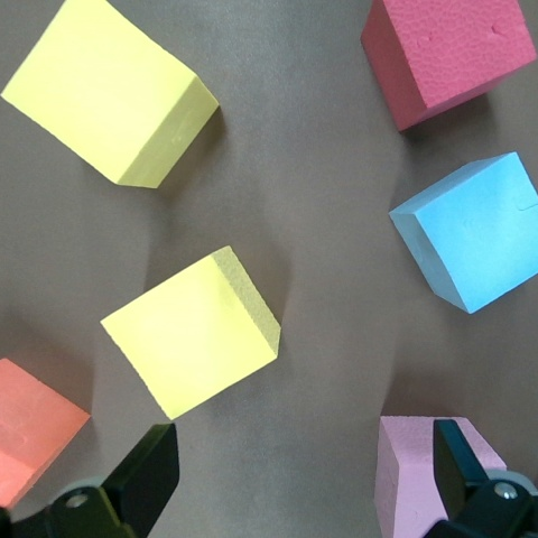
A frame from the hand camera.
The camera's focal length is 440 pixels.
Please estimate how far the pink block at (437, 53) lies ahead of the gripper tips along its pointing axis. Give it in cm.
5.7 cm ahead.
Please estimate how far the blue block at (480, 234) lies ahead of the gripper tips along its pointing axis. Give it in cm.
6.0 cm ahead.
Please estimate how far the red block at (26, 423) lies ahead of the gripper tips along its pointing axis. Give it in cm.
6.6 cm ahead.
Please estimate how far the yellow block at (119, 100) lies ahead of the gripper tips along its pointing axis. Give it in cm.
4.5 cm ahead.
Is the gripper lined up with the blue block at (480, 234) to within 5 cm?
no
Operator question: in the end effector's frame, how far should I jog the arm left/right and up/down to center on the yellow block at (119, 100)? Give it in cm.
It's 8.5 cm left and 13.2 cm up.
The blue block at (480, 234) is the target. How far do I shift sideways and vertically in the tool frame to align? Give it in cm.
It's 8.4 cm right and 7.1 cm up.
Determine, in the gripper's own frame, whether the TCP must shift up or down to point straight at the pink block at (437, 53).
Go up.
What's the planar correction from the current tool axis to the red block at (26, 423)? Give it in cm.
Go 15.4 cm left and 3.0 cm down.
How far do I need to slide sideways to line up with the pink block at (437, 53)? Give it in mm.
That's 60 mm right.
